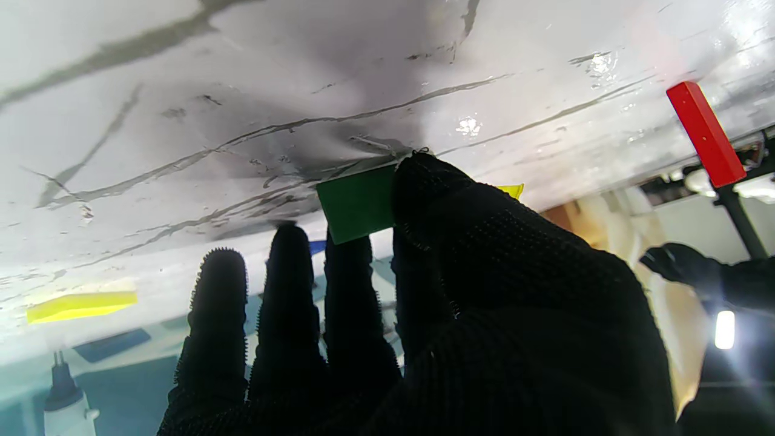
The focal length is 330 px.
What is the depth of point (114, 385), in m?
0.476
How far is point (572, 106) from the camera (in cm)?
11.6
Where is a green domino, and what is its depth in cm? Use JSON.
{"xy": [357, 203], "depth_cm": 9.2}
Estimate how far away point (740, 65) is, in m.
0.133
